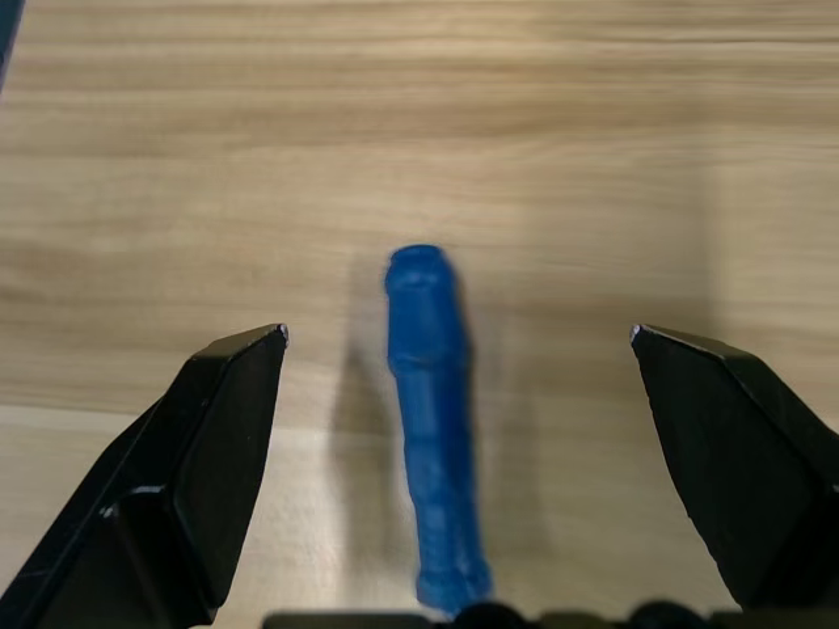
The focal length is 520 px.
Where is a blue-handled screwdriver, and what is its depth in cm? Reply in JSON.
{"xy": [433, 447], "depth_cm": 12.8}
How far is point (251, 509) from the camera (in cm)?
8.4
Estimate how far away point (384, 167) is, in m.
0.157
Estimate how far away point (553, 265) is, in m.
0.142
